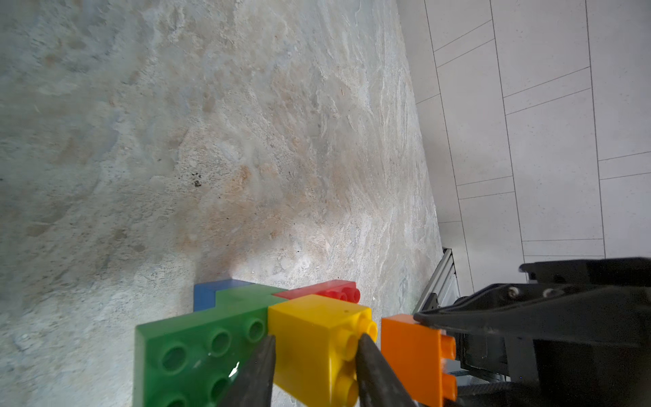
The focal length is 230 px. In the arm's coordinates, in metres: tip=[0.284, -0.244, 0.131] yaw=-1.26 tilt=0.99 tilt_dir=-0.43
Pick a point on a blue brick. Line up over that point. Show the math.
Blue brick: at (206, 289)
Where the gripper would land: (316, 342)
Offset right in the image: about -0.007 m
Offset up in the image: about 0.014 m
Image right, in the arm's axes = (cos(yaw), sin(yaw)) = (cos(-1.26), sin(-1.26)) = (0.306, -0.952)
Image up, in the arm's axes = (-sin(yaw), cos(yaw)) = (0.952, 0.306)
Move = offset right * image right + offset up * image up = -0.007 * (0.306, -0.952) + 0.014 * (0.952, 0.306) = (0.011, 0.011) m
Goal = tip + move = (0.284, -0.244) + (0.011, 0.011) = (0.295, -0.233) m
Distance to move = sqrt(0.011^2 + 0.011^2) = 0.016 m
Lined up to begin with (within 0.02 m)? 0.016 < 0.02, so yes
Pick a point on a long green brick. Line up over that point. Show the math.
Long green brick: at (191, 349)
Where the gripper would land: (316, 342)
Offset right in the image: about -0.042 m
Offset up in the image: about 0.003 m
Image right, in the arm's axes = (cos(yaw), sin(yaw)) = (cos(-1.26), sin(-1.26)) = (0.306, -0.952)
Image up, in the arm's axes = (-sin(yaw), cos(yaw)) = (0.952, 0.306)
Move = offset right * image right + offset up * image up = -0.042 * (0.306, -0.952) + 0.003 * (0.952, 0.306) = (-0.010, 0.041) m
Goal = tip + move = (0.284, -0.244) + (-0.010, 0.041) = (0.274, -0.203) m
Distance to move = sqrt((-0.010)^2 + 0.041^2) = 0.042 m
Lined up to begin with (within 0.02 m)? 0.042 >= 0.02, so no
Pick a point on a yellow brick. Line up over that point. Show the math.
Yellow brick: at (317, 325)
Where the gripper would land: (316, 342)
Offset right in the image: about -0.011 m
Offset up in the image: about 0.010 m
Image right, in the arm's axes = (cos(yaw), sin(yaw)) = (cos(-1.26), sin(-1.26)) = (0.306, -0.952)
Image up, in the arm's axes = (-sin(yaw), cos(yaw)) = (0.952, 0.306)
Move = offset right * image right + offset up * image up = -0.011 * (0.306, -0.952) + 0.010 * (0.952, 0.306) = (0.006, 0.014) m
Goal = tip + move = (0.284, -0.244) + (0.006, 0.014) = (0.290, -0.230) m
Distance to move = sqrt(0.006^2 + 0.014^2) = 0.015 m
Lined up to begin with (within 0.02 m)? 0.015 < 0.02, so yes
